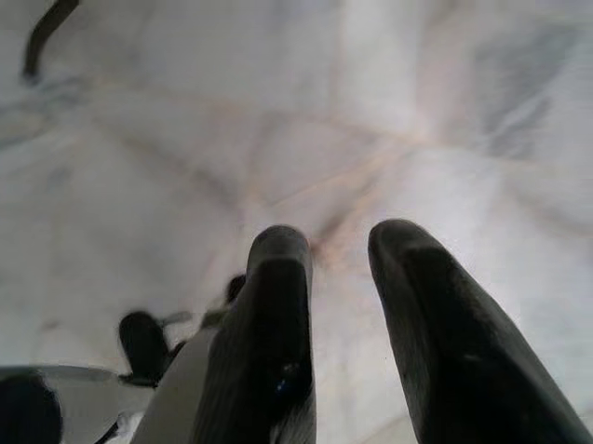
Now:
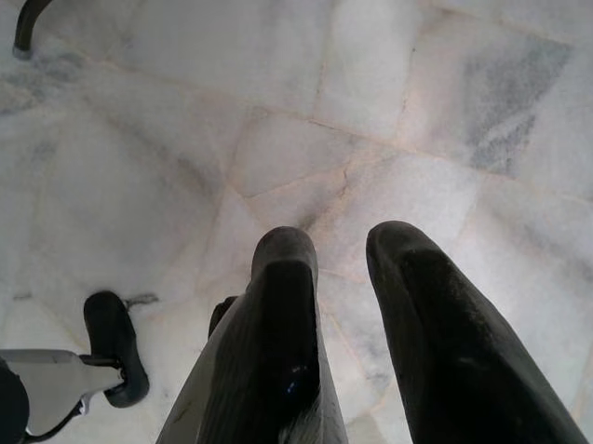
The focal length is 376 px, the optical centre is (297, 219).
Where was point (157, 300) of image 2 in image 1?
[191, 317]
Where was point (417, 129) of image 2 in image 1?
[434, 122]
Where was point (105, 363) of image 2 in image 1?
[144, 383]
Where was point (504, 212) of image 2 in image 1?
[527, 197]
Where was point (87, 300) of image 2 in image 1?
[120, 323]
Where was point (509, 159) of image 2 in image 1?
[527, 144]
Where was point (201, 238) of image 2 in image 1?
[228, 250]
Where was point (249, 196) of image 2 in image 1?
[273, 203]
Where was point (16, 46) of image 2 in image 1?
[26, 71]
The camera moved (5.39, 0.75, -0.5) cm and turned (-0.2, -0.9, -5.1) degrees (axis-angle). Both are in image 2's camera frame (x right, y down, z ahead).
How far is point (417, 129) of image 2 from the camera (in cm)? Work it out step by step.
In image 1: (434, 122)
Lens distortion: small
Without the rotation = (434, 122) rotated by (0.2, 0.9, 5.1) degrees = (449, 133)
Parallax in x = 449 - 417 = 32 px
Pixels from centre = 449 - 297 = 152 px
Depth = (focal length × move right - pixels from centre × move ahead) / parallax = (376 × 5.39 - 152 × (-0.5)) / 32 = (2026.64 - (-76)) / 32 = 2102.64 / 32 = 65.7 cm
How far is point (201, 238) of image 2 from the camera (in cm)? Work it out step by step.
In image 1: (228, 250)
Lens distortion: small
Without the rotation = (228, 250) rotated by (0.2, 0.9, 5.1) degrees = (232, 243)
Parallax in x = 232 - 201 = 31 px
Pixels from centre = 232 - 297 = -65 px
Depth = (focal length × move right - pixels from centre × move ahead) / parallax = (376 × 5.39 - (-65) × (-0.5)) / 31 = (2026.64 - 32.5) / 31 = 1994.14 / 31 = 64.3 cm
